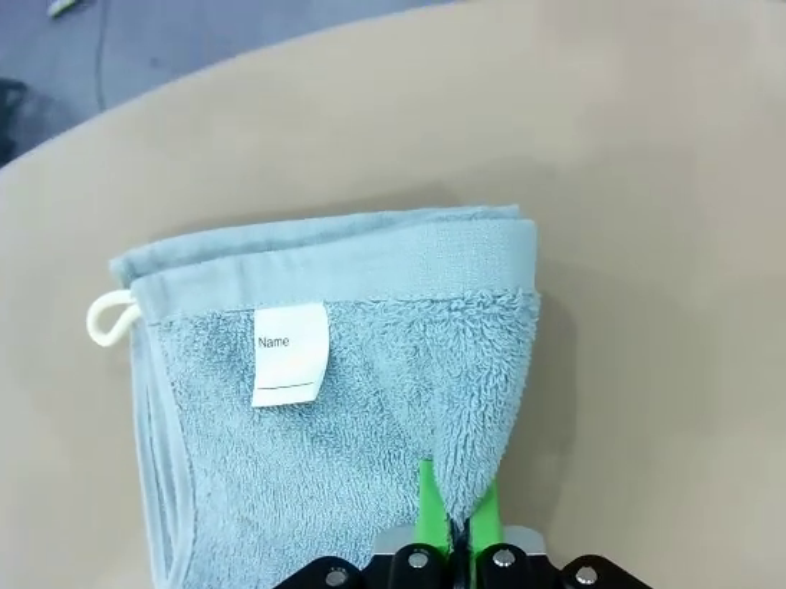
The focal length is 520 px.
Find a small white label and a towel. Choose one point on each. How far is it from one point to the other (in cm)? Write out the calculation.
Small white label: pixel (290, 334), depth: about 14.7 cm
Towel: pixel (256, 492), depth: about 16.1 cm
Offset across the image: about 5.4 cm
Depth offset = 16.1 - 14.7 = 1.4 cm
Total distance = sqrt(offset across the image^2 + depth offset^2) = sqrt(5.4^2 + 1.4^2) = 5.6 cm
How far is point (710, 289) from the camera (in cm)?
16.2
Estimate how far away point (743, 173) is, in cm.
15.5
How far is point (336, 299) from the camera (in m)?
0.141
